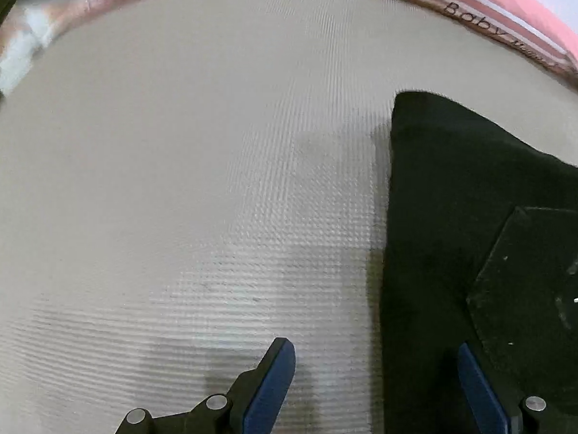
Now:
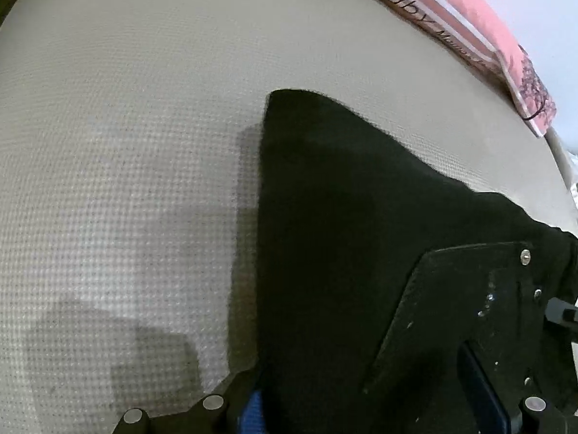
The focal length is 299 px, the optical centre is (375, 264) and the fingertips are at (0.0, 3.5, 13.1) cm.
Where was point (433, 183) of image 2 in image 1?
[524, 152]
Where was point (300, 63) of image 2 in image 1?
[408, 78]
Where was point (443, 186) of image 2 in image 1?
[534, 155]
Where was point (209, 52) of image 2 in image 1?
[337, 75]
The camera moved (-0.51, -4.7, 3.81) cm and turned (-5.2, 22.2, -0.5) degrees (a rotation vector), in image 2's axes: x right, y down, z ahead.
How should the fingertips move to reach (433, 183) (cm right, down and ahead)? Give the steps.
Same point in image 1: (524, 152)
Lens distortion: too large to triangulate
Estimated depth: about 12.8 cm
Right of the camera: about 2.6 cm
Down from the camera: about -3.6 cm
Offset = (right, down, depth) - fingertips = (2.6, -3.6, 12.8) - (0.0, 3.5, 13.1) = (2.6, -7.1, -0.3) cm
Between the fingers? no
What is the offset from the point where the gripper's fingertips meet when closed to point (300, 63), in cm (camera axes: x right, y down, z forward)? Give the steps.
Same point in image 1: (408, 78)
Lens distortion: significant, but it mostly cancels in the depth
Corrected for the turn = (408, 78) rotated by (5.2, -22.2, 0.5) degrees = (290, 30)
Shift in y = 30 - 63 = -33 px
Pixels from centre = 30 - 264 = -234 px
Depth = (focal length * move down - pixels from centre * move ahead) / shift = (299 * (-4.7) - (-234) * 3.81) / (-33) = (-1405.3 - (-891.54)) / (-33) = -513.76 / (-33) = 15.6 cm
Right of the camera: about -4.9 cm
Down from the camera: about -12.9 cm
Offset = (right, down, depth) - fingertips = (-4.9, -12.9, 15.6) - (0.0, 3.5, 13.1) = (-4.9, -16.4, 2.5) cm
Between the fingers? no
